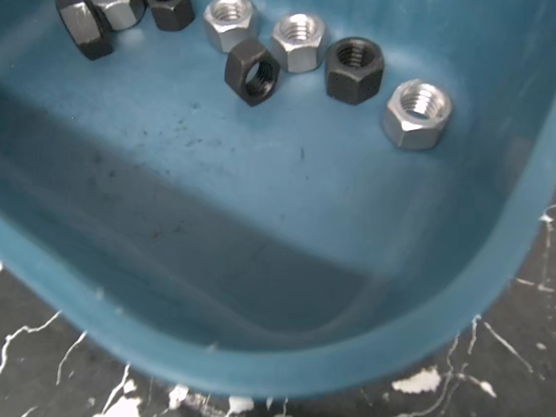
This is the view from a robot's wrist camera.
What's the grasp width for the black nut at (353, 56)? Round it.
1 inch
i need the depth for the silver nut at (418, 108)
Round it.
5 inches
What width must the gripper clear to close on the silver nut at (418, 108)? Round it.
1 inch
